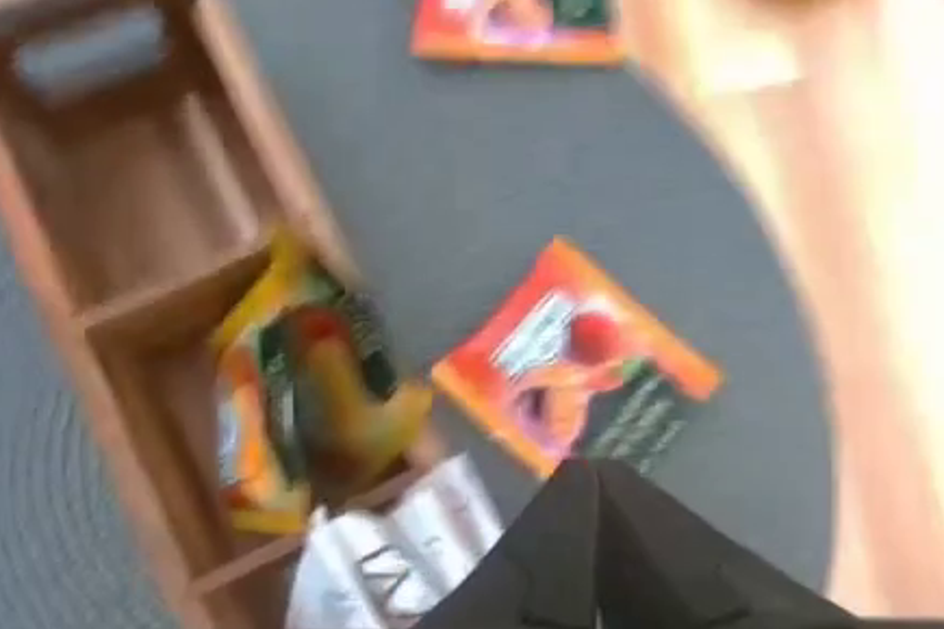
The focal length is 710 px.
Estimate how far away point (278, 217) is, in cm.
23.5
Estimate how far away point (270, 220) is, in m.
0.235
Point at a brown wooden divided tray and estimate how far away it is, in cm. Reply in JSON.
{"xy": [142, 165], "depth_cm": 23.5}
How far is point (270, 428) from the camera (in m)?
0.184
